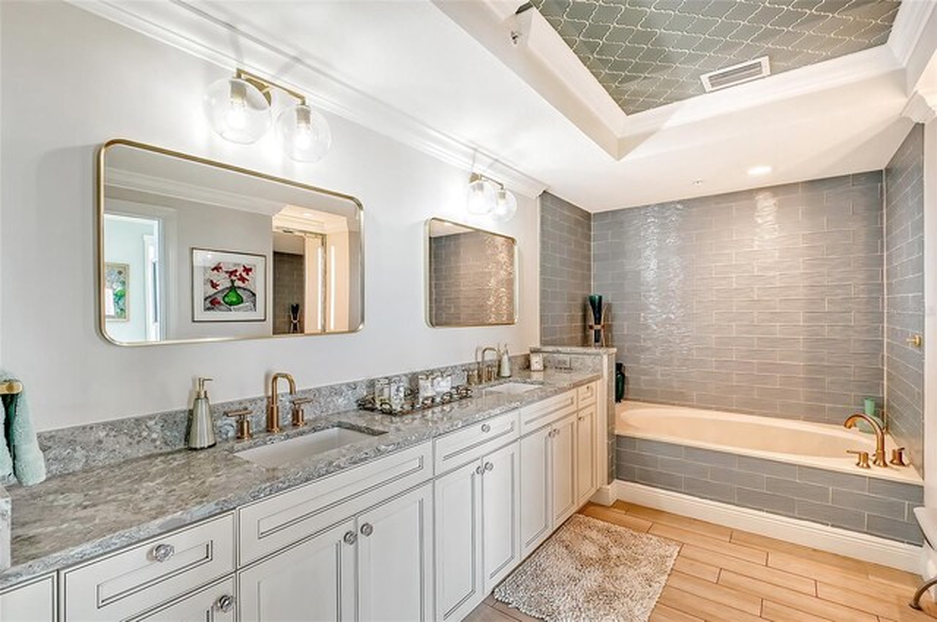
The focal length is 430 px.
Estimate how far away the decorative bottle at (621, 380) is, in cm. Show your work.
Opposite edges: (620, 362), (620, 402)
True size ≈ 39.0 cm
Apparent size = 402 − 362 = 40 px
Depth = focal length × true size ÷ apparent size = 430 × 39.0 ÷ 40 = 419.2 cm
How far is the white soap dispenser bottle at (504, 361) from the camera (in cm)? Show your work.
Opposite edges: (505, 344), (505, 378)
True size ≈ 23.3 cm
Apparent size = 378 − 344 = 34 px
Depth = focal length × true size ÷ apparent size = 430 × 23.3 ÷ 34 = 294.7 cm
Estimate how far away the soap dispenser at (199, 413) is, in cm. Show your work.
Opposite edges: (201, 377), (201, 449)
True size ≈ 24.6 cm
Apparent size = 449 − 377 = 72 px
Depth = focal length × true size ÷ apparent size = 430 × 24.6 ÷ 72 = 146.9 cm
